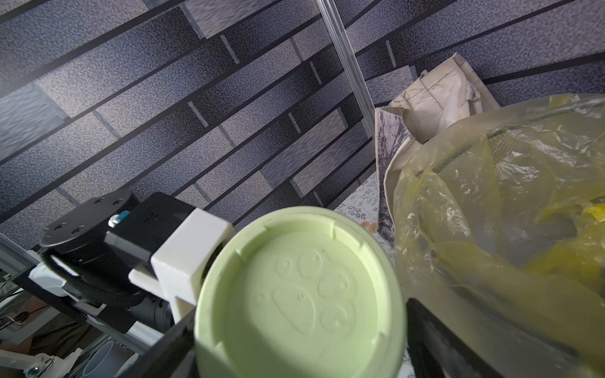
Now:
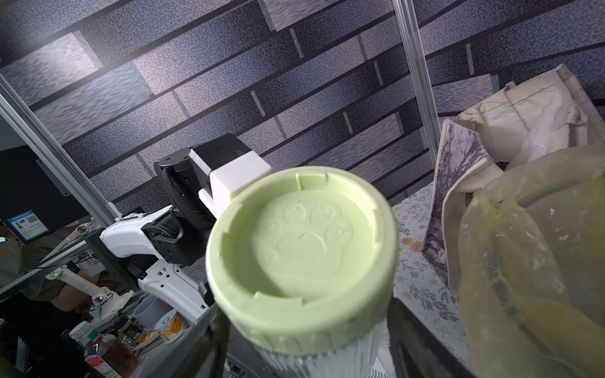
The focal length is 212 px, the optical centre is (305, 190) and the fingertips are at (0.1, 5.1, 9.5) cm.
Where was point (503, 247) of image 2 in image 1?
[422, 207]
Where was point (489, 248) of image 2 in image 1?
[411, 210]
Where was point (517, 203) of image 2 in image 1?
[431, 170]
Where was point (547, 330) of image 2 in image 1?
[453, 265]
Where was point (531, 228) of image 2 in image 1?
[442, 188]
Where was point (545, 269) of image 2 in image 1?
[455, 219]
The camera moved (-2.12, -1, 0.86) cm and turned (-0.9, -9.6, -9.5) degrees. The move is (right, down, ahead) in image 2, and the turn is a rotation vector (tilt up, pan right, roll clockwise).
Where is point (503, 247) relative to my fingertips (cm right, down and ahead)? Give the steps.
Match in image 1: (422, 207)
Lens distortion: small
With the camera's turn undone = (422, 207) rotated by (0.9, 9.6, 9.5) degrees = (468, 230)
Parallax in x = 468 - 503 = -35 px
Pixels from centre = 468 - 305 = 163 px
Depth = (focal length * move right - pixels from centre * move ahead) / parallax = (212 * (-2.12) - 163 * 0.86) / (-35) = (-449.44 - 140.18) / (-35) = -589.62 / (-35) = 16.8 cm
Right of the camera ≈ 15.8 cm
Down from the camera ≈ 4.2 cm
Offset = (right, down, depth) - fingertips = (15.8, 4.2, 16.8) - (0.1, 5.1, 9.5) = (15.7, -0.9, 7.3) cm
Between the fingers? no
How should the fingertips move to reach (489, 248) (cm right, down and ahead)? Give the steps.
Match in image 1: (411, 210)
Lens distortion: small
With the camera's turn undone = (411, 210) rotated by (0.9, 9.6, 9.5) degrees = (454, 231)
Parallax in x = 454 - 489 = -35 px
Pixels from centre = 454 - 305 = 149 px
Depth = (focal length * move right - pixels from centre * move ahead) / parallax = (212 * (-2.12) - 149 * 0.86) / (-35) = (-449.44 - 128.14) / (-35) = -577.58 / (-35) = 16.5 cm
Right of the camera ≈ 14.4 cm
Down from the camera ≈ 4.2 cm
Offset = (right, down, depth) - fingertips = (14.4, 4.2, 16.5) - (0.1, 5.1, 9.5) = (14.3, -0.9, 7.0) cm
Between the fingers? no
